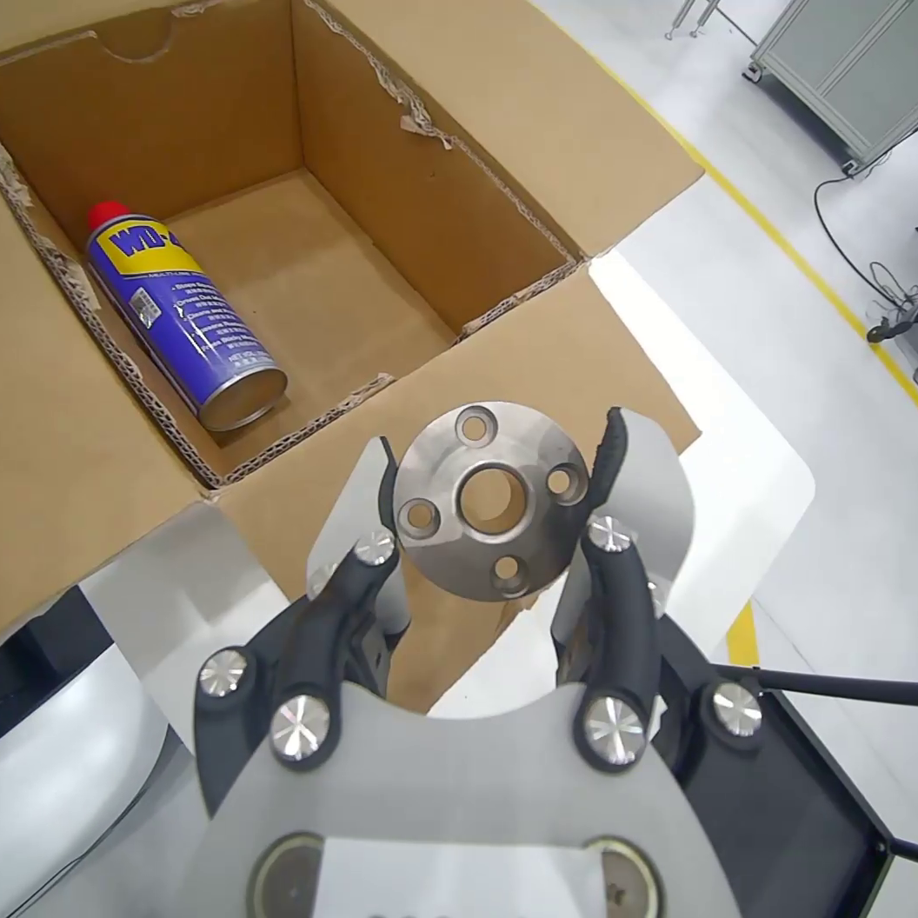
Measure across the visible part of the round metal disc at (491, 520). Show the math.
True span: about 5.2 cm
Edge pixels: (491, 402), (491, 601)
Span in pixels = 601 - 402 = 199 px
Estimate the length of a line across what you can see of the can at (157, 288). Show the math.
True span: about 19.9 cm
Edge pixels: (93, 207), (258, 417)
Span in pixels = sqrt((258 - 93)^2 + (417 - 207)^2) = 267 px
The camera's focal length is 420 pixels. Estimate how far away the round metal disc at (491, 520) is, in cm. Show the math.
Depth = focal length * true span / span in pixels = 420 * 5.2 / 199 = 11.0 cm
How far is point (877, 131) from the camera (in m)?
2.052
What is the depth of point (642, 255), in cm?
149.8
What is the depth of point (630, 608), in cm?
7.2
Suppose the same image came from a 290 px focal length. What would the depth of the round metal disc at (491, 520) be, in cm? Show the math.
Depth = focal length * true span / span in pixels = 290 * 5.2 / 199 = 7.6 cm
